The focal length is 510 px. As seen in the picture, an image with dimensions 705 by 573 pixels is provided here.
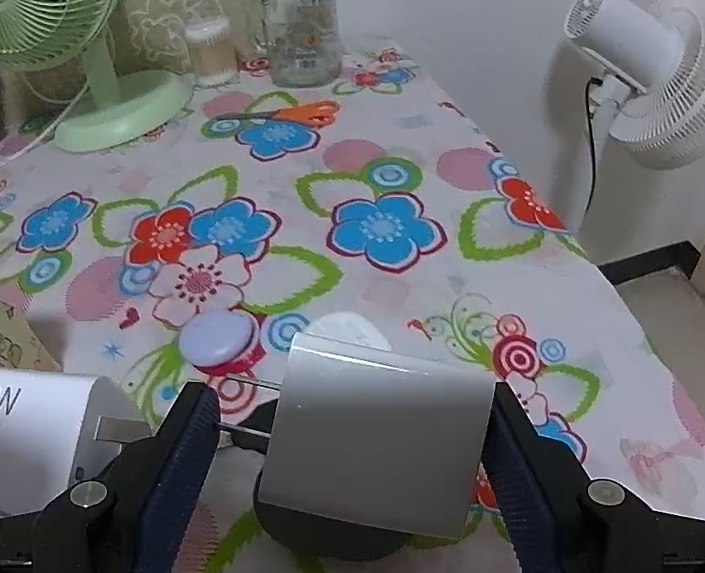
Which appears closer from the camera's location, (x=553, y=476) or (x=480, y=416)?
(x=553, y=476)

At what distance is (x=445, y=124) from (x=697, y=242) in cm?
111.8

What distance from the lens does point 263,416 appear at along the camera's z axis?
25.1 centimetres

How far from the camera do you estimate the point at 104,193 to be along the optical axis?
1.380 ft

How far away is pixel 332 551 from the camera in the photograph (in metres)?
0.189

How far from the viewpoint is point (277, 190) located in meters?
0.397

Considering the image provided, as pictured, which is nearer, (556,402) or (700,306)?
(556,402)

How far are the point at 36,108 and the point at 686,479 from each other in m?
0.796

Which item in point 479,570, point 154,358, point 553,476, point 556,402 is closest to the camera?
point 553,476

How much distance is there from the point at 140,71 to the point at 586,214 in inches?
36.35

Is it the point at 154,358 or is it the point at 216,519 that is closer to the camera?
the point at 216,519

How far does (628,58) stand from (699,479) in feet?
1.854

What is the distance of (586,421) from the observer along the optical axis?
23.8cm

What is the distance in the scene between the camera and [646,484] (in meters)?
0.208

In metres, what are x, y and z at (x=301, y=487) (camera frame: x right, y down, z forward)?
(-0.010, 0.042, 0.101)

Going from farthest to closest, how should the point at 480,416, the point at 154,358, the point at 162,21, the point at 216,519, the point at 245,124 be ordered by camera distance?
the point at 162,21
the point at 245,124
the point at 154,358
the point at 216,519
the point at 480,416

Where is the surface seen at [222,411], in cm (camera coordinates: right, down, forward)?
(-6.9, 6.7, 26.2)

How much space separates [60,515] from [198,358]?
216 mm

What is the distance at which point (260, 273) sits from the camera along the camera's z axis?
13.06 inches

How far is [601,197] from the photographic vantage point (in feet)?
3.309

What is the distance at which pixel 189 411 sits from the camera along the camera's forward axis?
104 mm

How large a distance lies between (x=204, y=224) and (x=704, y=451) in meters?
0.365

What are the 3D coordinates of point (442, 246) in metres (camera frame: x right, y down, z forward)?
(0.060, -0.027, 0.338)
